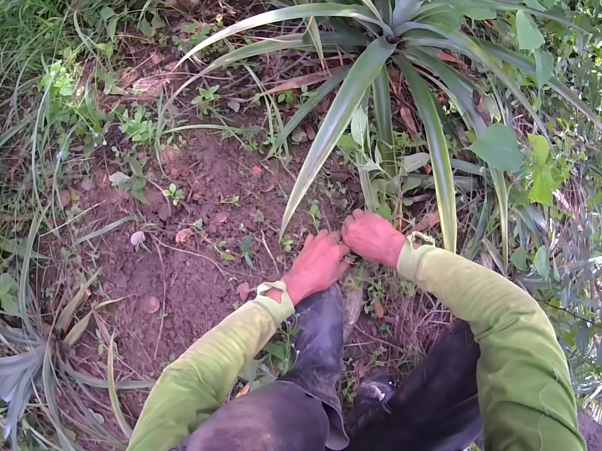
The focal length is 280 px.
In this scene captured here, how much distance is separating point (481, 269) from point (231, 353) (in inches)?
14.69

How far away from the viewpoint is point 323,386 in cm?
42.6

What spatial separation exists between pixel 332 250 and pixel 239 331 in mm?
214

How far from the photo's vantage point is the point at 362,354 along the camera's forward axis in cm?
60.4

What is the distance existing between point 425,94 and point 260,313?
0.526 meters

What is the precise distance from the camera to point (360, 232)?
50.4cm

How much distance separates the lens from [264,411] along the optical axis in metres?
0.219

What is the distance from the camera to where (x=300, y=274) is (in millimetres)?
474

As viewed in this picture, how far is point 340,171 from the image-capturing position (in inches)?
25.68

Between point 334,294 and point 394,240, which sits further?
point 334,294

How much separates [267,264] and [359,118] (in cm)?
33.0

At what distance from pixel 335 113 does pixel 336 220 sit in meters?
0.313

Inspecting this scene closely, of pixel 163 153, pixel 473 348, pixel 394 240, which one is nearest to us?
pixel 473 348

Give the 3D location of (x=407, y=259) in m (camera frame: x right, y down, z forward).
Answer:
(0.168, 0.053, 0.420)

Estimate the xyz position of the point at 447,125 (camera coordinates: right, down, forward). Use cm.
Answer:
(38.2, -26.3, 62.4)

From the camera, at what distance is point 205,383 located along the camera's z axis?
325 mm

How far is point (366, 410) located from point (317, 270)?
0.362 m

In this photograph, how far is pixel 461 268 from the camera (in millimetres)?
344

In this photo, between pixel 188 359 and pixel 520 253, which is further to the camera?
pixel 520 253

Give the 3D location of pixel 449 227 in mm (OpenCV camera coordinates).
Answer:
(279, 2, 473)

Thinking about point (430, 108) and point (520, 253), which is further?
point (520, 253)

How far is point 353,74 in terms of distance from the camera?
365 millimetres

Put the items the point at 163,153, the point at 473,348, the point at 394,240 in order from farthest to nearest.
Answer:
the point at 163,153, the point at 394,240, the point at 473,348
